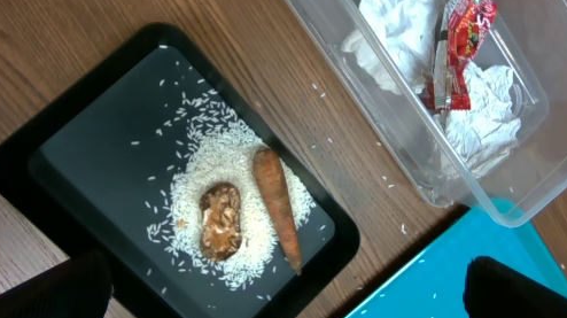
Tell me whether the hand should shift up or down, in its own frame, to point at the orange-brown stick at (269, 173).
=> down
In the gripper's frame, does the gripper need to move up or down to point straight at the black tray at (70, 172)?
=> down
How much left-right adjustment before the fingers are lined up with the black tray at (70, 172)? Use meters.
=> 0.188m to the left
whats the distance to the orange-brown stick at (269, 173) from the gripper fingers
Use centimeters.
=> 23.4cm
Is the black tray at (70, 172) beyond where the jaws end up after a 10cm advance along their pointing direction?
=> yes
